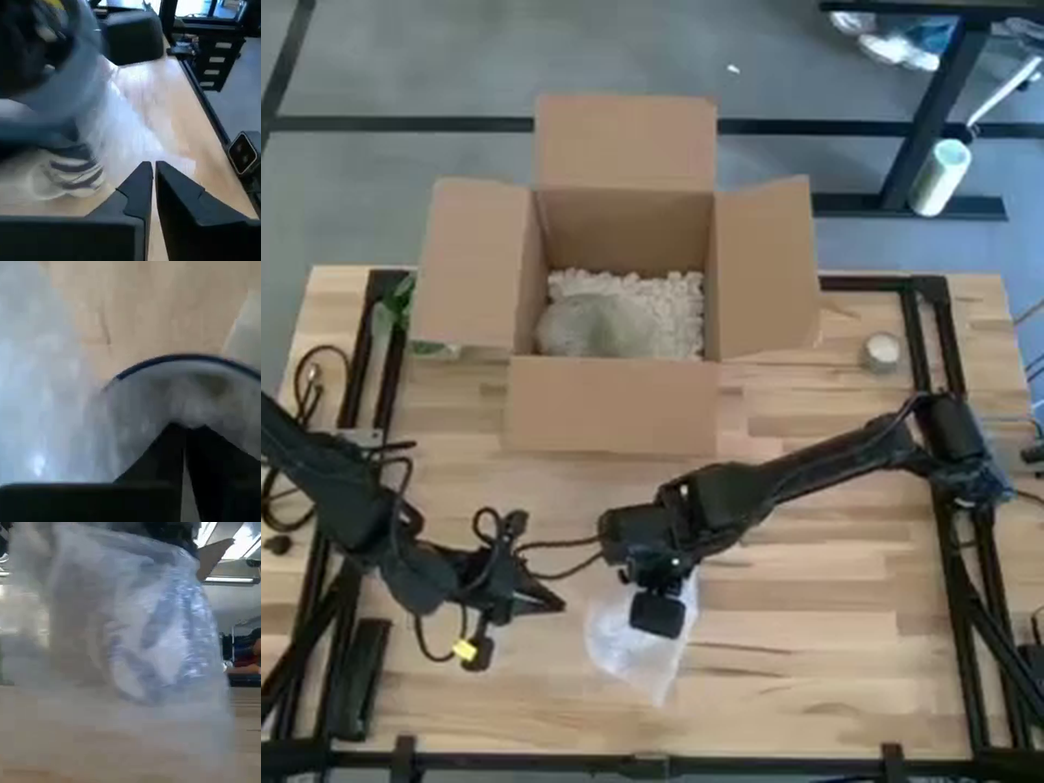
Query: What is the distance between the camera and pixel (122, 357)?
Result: 0.198 m
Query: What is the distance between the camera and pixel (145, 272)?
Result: 0.184 m
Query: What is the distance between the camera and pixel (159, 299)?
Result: 0.182 m
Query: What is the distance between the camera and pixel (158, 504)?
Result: 0.034 m
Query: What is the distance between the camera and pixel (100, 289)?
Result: 0.200 m
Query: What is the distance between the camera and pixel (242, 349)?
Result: 0.161 m
